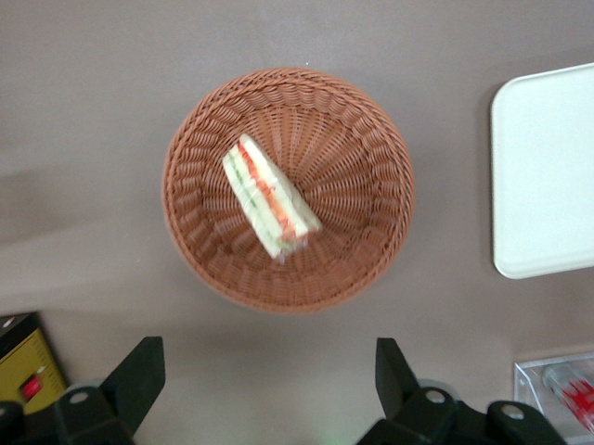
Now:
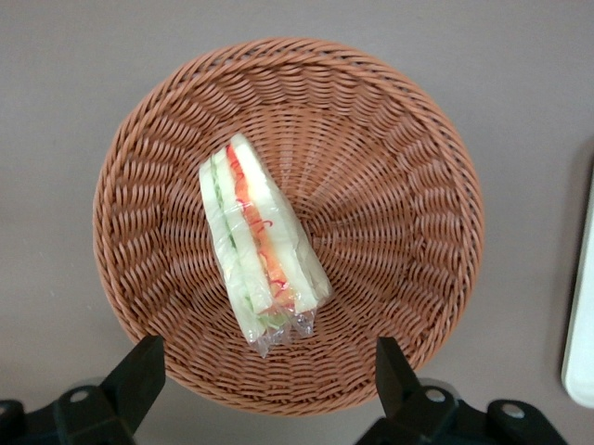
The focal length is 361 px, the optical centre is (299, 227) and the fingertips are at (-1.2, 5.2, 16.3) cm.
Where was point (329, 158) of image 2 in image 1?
[306, 138]
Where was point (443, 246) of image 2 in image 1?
[390, 184]
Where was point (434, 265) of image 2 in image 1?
[387, 198]
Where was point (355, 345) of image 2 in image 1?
[345, 261]
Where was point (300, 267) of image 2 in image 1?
[295, 211]
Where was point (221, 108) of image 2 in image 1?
[229, 119]
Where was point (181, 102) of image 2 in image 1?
[205, 121]
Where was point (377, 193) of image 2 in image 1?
[342, 156]
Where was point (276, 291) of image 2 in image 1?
[283, 226]
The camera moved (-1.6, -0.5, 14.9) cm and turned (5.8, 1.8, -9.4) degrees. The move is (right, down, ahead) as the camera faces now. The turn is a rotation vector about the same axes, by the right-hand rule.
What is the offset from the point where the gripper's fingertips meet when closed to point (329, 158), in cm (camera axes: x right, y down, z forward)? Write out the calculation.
Match in image 1: (306, 138)
Lens distortion: small
Corrected for the turn = (306, 138) rotated by (-5.8, -1.8, 9.4) degrees = (306, 177)
Parallax in x = 306 - 329 = -23 px
Pixels from centre = 306 - 299 = 7 px
Depth = (focal length × move right - pixels from centre × move ahead) / parallax = (361 × (-1.6) - 7 × 14.9) / (-23) = (-577.6 - 104.3) / (-23) = -681.9 / (-23) = 29.6 cm
Right of the camera = (x - centre x) × depth / focal length = (329 - 299) × 29.6 / 361 = 2.5 cm
Down from the camera = (y - centre y) × depth / focal length = (158 - 227) × 29.6 / 361 = -5.7 cm
From the fingertips = (right, down, depth) - fingertips = (2.5, -5.7, 29.6) - (-1.2, 5.2, 16.3) = (3.7, -10.9, 13.3) cm
Is that point where the fingertips would close? no
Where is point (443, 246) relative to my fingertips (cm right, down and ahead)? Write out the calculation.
Match in image 1: (390, 184)
Lens distortion: small
Corrected for the turn = (390, 184) rotated by (-5.8, -1.8, 9.4) degrees = (380, 235)
Parallax in x = 380 - 443 = -63 px
Pixels from centre = 380 - 299 = 81 px
Depth = (focal length × move right - pixels from centre × move ahead) / parallax = (361 × (-1.6) - 81 × 14.9) / (-63) = (-577.6 - 1206.9) / (-63) = -1784.5 / (-63) = 28.3 cm
Right of the camera = (x - centre x) × depth / focal length = (443 - 299) × 28.3 / 361 = 11.3 cm
Down from the camera = (y - centre y) × depth / focal length = (246 - 227) × 28.3 / 361 = 1.5 cm
From the fingertips = (right, down, depth) - fingertips = (11.3, 1.5, 28.3) - (-1.2, 5.2, 16.3) = (12.5, -3.7, 12.0) cm
Is that point where the fingertips would close? no
